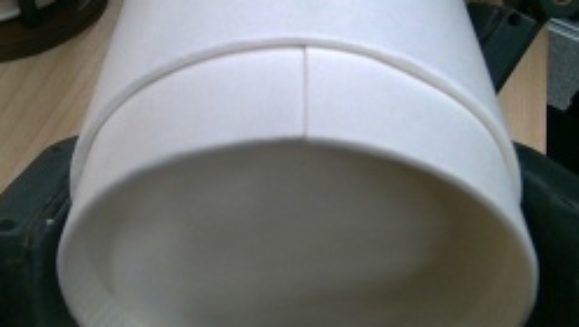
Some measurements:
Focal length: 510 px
- pixel x=169, y=209 distance from viewpoint: 7.3 cm
- closest to lens, pixel x=12, y=50 or pixel x=180, y=92: pixel x=180, y=92
- camera proximity pixel x=311, y=54 vs pixel x=486, y=26: pixel x=311, y=54
- 3D dist pixel x=311, y=54 to pixel x=180, y=92: 1.7 cm
- sensor-to-pixel x=129, y=167 distance: 5.9 cm
